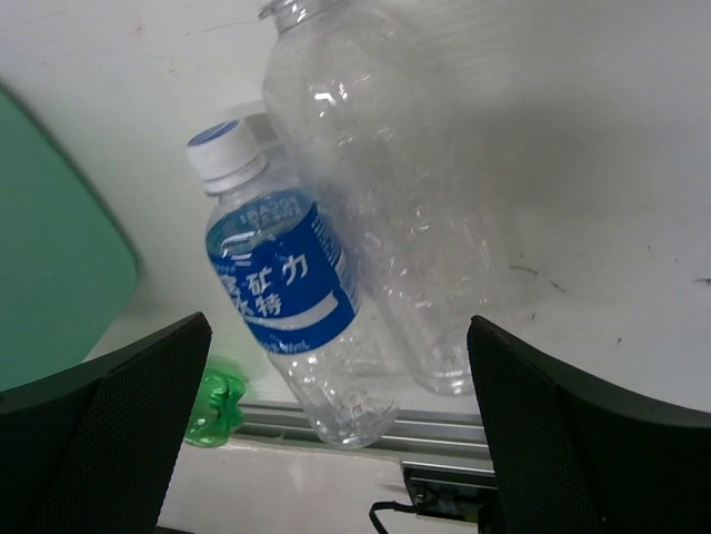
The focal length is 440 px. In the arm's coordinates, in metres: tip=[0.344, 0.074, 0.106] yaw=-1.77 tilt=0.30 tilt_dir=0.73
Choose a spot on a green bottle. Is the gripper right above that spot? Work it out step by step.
Green bottle: at (216, 416)
Spot straight below the gripper: (391, 184)
Error right in the image ≈ -0.122 m
Error up in the image ≈ -0.205 m
Image right, in the arm's axes = (cos(yaw), sin(yaw)) = (cos(-1.77), sin(-1.77)) = (-0.198, -0.980)
Image up, in the arm's axes = (-sin(yaw), cos(yaw)) = (0.980, -0.198)
Move = error right × image right + error up × image up = -0.122 × (-0.198, -0.980) + (-0.205) × (0.980, -0.198) = (-0.177, 0.160) m
Goal = tip + move = (0.344, 0.074) + (-0.177, 0.160) = (0.167, 0.234) m
Length of the move = √((-0.177)² + 0.160²) = 0.239 m
Lined up (within 0.02 m)? 0.239 ≥ 0.02, so no
